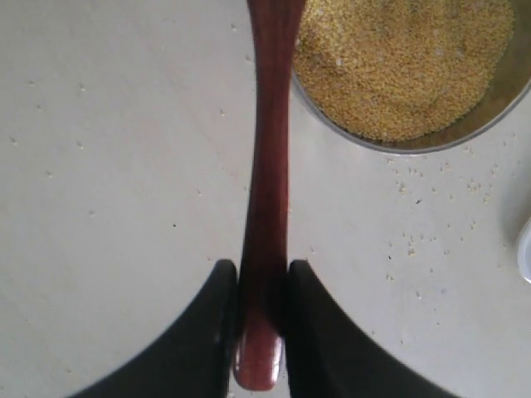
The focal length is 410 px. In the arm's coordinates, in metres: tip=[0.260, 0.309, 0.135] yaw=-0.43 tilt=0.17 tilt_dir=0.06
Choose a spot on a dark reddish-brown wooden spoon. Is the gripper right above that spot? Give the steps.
Dark reddish-brown wooden spoon: pixel (275, 18)
Going straight down, the gripper lands at: (262, 289)
Offset right in the picture ≈ 0.002 m
Offset up in the picture ≈ 0.075 m
Picture right, in the arm's axes = (cos(yaw), sin(yaw)) = (cos(-0.43), sin(-0.43)) = (0.909, -0.417)
Picture up, in the arm's axes = (-sin(yaw), cos(yaw)) = (0.417, 0.909)
Move = offset right × picture right + offset up × picture up = 0.002 × (0.909, -0.417) + 0.075 × (0.417, 0.909) = (0.033, 0.067) m
Goal = tip + move = (0.260, 0.309) + (0.033, 0.067) = (0.293, 0.376) m
Length of the move = √(0.033² + 0.067²) = 0.075 m
Lined up (within 0.02 m)? 0.075 ≥ 0.02, so no
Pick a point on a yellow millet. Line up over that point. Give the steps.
Yellow millet: pixel (393, 70)
Going straight down, the gripper lands at: (262, 289)
Offset right in the picture ≈ 0.080 m
Offset up in the picture ≈ 0.063 m
Picture right, in the arm's axes = (cos(yaw), sin(yaw)) = (cos(-0.43), sin(-0.43)) = (0.909, -0.417)
Picture up, in the arm's axes = (-sin(yaw), cos(yaw)) = (0.417, 0.909)
Move = offset right × picture right + offset up × picture up = 0.080 × (0.909, -0.417) + 0.063 × (0.417, 0.909) = (0.099, 0.024) m
Goal = tip + move = (0.260, 0.309) + (0.099, 0.024) = (0.359, 0.333) m
Length of the move = √(0.099² + 0.024²) = 0.102 m
Lined up to begin with (within 0.02 m)? 0.102 ≥ 0.02, so no
